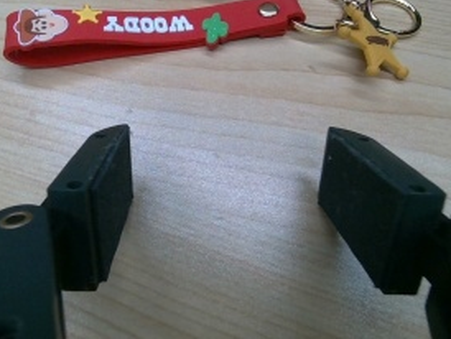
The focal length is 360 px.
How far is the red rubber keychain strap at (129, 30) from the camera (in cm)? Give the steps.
Physical size ≈ 10.8 cm
Opposite edges: (6, 40), (303, 18)
Size in pixels = sqrt((303 - 6)^2 + (40 - 18)^2) = 298 px
Depth = focal length * physical size / size in pixels = 360 * 10.8 / 298 = 13.0 cm
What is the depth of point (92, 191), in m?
0.066
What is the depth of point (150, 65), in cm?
13.2
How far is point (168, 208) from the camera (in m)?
0.106
